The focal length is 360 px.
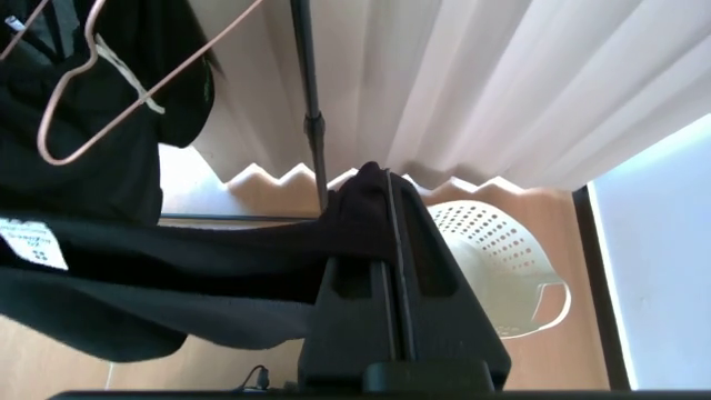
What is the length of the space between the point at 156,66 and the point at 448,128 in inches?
27.83

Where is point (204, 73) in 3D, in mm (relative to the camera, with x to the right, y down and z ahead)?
(-311, -265, 740)

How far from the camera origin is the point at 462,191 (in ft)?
4.552

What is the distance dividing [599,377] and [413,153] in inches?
38.37

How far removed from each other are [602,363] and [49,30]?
1.629 metres

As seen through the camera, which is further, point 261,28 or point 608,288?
point 608,288

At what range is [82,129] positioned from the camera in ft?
1.534

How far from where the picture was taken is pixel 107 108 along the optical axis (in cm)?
49.8

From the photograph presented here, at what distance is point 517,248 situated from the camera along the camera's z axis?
3.580 ft

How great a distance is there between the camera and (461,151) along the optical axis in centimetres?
108.4

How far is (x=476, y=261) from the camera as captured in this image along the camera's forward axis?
1.256 metres

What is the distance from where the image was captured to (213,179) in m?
1.354

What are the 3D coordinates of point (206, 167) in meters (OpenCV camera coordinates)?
(-0.568, -0.128, 1.367)

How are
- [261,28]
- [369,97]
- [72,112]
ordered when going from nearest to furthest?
1. [72,112]
2. [261,28]
3. [369,97]

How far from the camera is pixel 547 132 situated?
1003 millimetres

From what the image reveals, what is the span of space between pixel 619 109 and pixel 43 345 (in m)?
1.802

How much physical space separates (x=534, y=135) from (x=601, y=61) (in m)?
0.316

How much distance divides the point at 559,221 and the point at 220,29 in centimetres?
132.1

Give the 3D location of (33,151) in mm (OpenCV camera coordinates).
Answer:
(-384, -58, 421)

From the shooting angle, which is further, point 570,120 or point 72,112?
point 570,120

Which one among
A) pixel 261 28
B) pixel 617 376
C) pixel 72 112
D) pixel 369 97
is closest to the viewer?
pixel 72 112

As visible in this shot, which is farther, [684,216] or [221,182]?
[221,182]

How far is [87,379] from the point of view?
1080 millimetres
